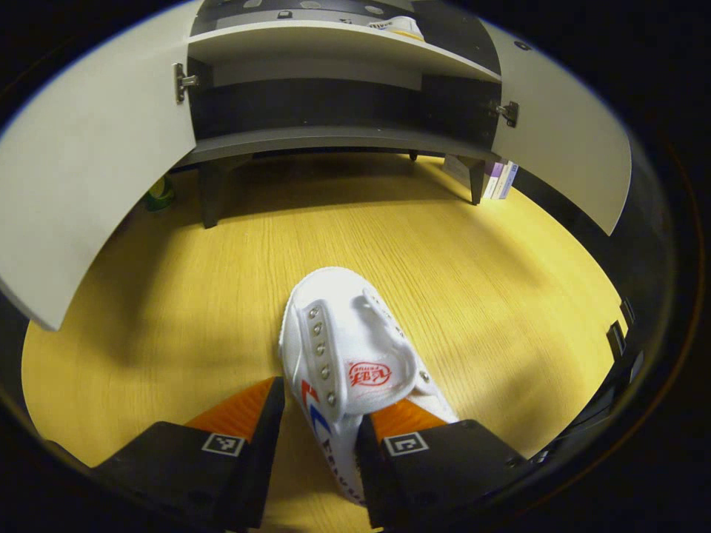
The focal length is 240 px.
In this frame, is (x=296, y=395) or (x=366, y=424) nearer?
(x=366, y=424)

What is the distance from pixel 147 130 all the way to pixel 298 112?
391 millimetres

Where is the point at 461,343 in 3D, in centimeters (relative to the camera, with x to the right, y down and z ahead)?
(10.6, 8.3, 20.2)

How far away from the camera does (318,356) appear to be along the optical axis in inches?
5.22

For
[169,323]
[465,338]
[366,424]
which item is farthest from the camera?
[465,338]

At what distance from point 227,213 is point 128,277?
6.89 inches

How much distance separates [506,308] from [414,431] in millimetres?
231

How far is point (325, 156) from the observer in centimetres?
49.3

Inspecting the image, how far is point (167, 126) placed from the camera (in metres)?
0.114

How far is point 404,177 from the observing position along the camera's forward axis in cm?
45.1

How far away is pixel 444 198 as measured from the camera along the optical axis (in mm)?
411

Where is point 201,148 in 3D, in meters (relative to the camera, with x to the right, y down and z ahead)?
(-0.160, -0.150, 0.186)

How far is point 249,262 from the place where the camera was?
236mm

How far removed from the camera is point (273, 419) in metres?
0.089

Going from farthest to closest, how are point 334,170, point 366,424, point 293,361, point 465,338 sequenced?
point 334,170 → point 465,338 → point 293,361 → point 366,424

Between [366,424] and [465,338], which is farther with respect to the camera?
[465,338]

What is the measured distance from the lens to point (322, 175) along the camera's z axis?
409 millimetres

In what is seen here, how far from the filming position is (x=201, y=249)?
23.9 centimetres

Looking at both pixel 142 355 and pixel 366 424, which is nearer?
pixel 366 424

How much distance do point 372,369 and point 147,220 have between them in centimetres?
40.2

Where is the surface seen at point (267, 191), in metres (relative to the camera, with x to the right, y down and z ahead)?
(-0.139, -0.141, 0.349)

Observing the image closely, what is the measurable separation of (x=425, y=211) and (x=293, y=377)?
0.328 meters

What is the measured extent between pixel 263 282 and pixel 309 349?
0.361 feet
